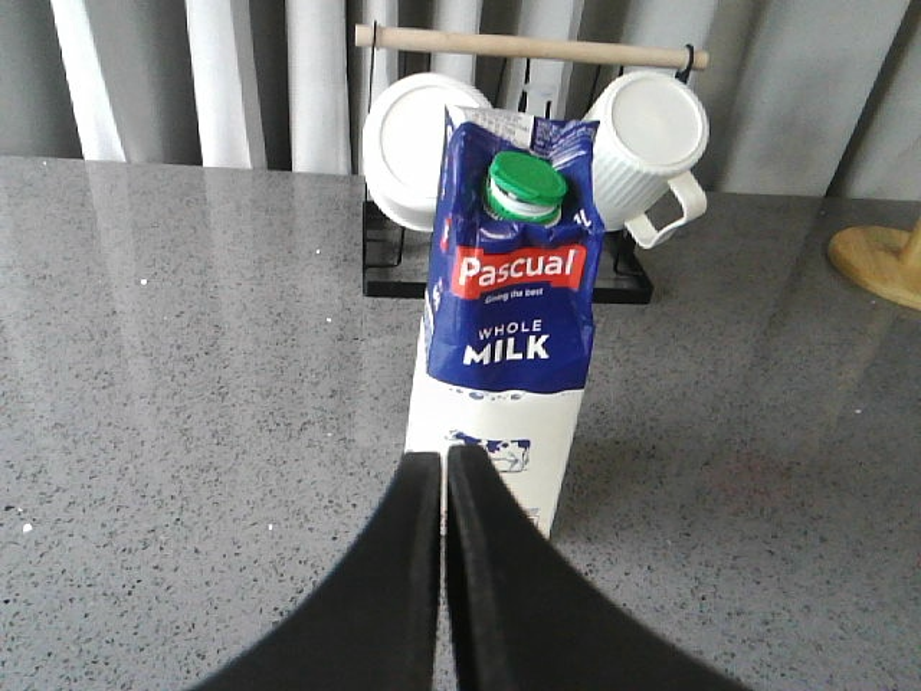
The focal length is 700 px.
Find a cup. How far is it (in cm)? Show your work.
Position in the image: (654, 130)
Edges: (640, 71), (661, 242)
Apparent span = sqrt((661 - 640)^2 + (242 - 71)^2) = 172 px
True span: about 11.8 cm
Distance = focal length * true span / apparent span = 700 * 11.8 / 172 = 48.0 cm
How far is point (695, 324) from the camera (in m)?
0.534
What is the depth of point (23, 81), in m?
0.628
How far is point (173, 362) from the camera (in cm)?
44.3
